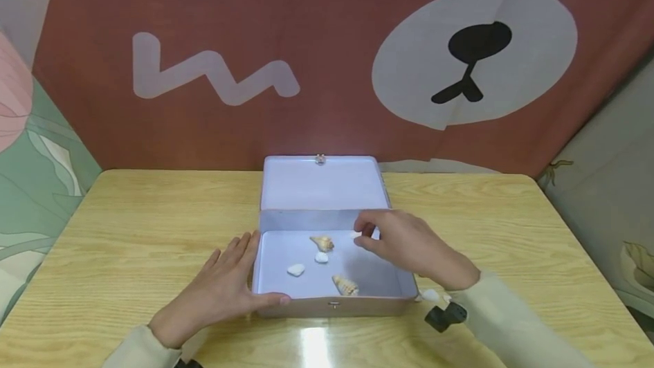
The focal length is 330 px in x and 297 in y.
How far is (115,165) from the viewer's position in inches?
28.37

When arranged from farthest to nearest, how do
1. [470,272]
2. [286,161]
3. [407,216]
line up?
[286,161], [407,216], [470,272]

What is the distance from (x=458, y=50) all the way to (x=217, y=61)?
39.5cm

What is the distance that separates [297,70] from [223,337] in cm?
48.9

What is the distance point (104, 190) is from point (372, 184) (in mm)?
579

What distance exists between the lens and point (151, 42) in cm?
48.4

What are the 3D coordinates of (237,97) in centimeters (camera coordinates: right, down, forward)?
(-16.2, -17.4, 57.5)

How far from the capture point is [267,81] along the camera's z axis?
21.90 inches

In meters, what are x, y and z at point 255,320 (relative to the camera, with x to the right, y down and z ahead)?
(-0.112, 0.238, 0.521)

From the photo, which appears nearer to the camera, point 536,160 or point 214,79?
point 214,79

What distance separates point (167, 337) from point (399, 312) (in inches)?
13.22

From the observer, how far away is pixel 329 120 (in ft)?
2.105

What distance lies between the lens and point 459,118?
645 millimetres

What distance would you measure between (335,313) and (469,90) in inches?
19.18

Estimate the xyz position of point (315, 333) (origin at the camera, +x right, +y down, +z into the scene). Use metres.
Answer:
(-0.019, 0.256, 0.518)

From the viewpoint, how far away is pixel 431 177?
2.500 feet

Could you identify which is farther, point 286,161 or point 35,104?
point 286,161

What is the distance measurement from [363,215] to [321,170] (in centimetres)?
23.8

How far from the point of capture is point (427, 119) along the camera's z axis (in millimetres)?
641

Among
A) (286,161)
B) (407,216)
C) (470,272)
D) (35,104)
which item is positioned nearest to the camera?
(470,272)

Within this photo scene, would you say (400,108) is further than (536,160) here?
No

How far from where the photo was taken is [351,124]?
65.1 centimetres

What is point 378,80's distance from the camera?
0.575 metres
